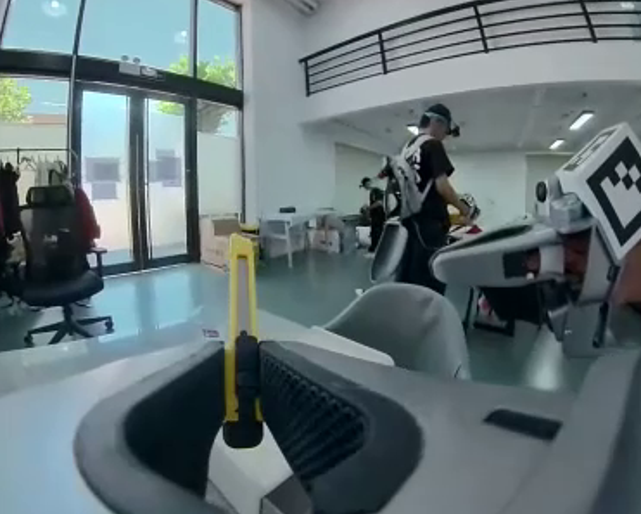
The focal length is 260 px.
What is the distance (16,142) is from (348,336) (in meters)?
3.297

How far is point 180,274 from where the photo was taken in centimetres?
286.7

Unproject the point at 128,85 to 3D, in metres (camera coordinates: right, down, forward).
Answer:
(-2.171, -2.042, 2.112)

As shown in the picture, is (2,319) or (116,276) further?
(116,276)

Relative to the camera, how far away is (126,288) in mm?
2256

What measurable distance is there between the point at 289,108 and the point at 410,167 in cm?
333.4

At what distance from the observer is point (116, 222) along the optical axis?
240.7 cm

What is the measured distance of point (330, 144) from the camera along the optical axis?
5.175m

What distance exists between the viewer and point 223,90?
3.233 meters

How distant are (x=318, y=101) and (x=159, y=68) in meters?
2.669

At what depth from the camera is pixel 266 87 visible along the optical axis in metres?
3.614

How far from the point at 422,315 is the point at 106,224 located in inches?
124.47

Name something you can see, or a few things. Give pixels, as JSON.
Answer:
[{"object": "knife", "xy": [241, 327]}]

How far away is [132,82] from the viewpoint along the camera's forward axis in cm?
213.0

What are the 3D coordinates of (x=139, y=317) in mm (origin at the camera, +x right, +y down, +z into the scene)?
(-1440, 554, 1799)

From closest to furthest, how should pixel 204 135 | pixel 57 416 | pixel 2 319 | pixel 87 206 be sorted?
1. pixel 57 416
2. pixel 2 319
3. pixel 87 206
4. pixel 204 135

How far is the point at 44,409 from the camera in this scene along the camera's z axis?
0.687 feet

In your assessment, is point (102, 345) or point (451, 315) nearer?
point (102, 345)
